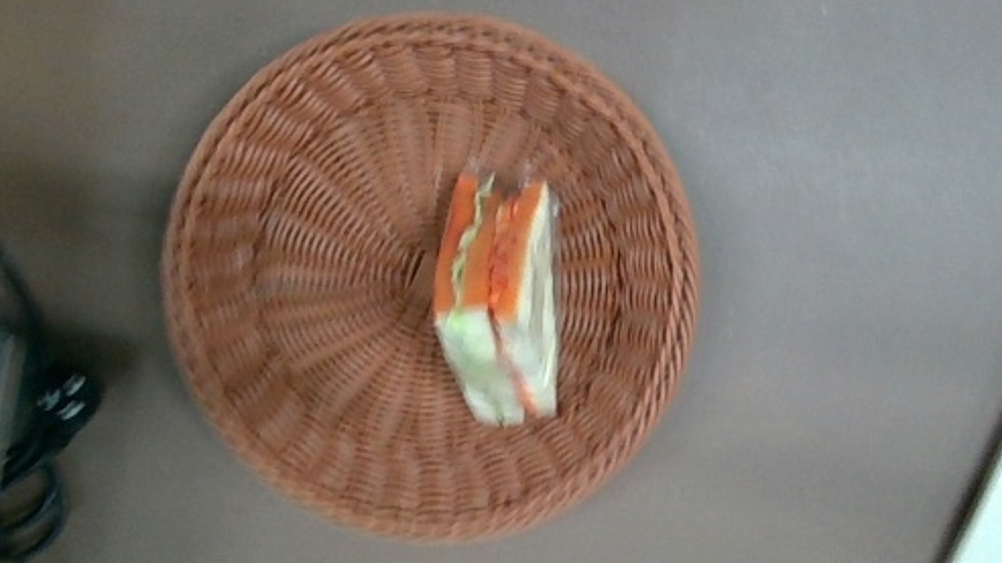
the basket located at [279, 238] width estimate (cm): 29
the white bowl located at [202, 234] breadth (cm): can't see any white bowl
